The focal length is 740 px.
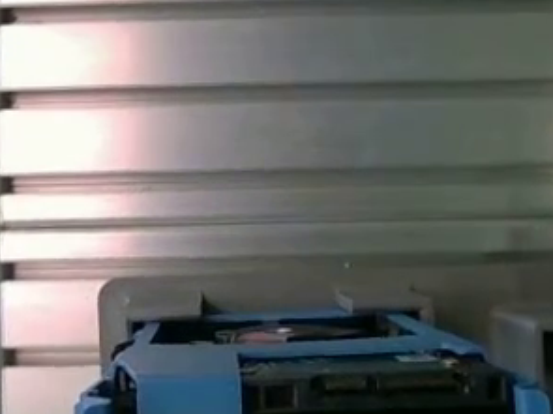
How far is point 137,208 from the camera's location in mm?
340

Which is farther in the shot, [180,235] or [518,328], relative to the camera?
[180,235]

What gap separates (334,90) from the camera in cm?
34.7

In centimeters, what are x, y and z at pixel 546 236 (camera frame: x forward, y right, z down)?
(35.5, 12.3, 1.4)

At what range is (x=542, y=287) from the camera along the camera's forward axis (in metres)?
0.35

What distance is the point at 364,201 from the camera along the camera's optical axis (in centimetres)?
34.8

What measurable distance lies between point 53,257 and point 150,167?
62 mm

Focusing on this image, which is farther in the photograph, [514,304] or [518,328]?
[514,304]

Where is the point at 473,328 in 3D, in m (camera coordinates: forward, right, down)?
(0.346, 0.088, 0.055)

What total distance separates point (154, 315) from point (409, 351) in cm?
11.6

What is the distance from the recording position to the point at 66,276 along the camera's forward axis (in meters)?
0.34

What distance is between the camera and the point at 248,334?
277 mm

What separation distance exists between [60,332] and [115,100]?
111 millimetres

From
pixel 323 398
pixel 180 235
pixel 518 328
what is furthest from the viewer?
pixel 180 235

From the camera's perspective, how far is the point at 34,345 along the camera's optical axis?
0.34 metres

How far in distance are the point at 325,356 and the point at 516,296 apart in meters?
0.16

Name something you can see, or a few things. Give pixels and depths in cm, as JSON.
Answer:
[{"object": "disk", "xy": [308, 392], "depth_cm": 19.1}]

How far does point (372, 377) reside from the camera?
7.70 inches
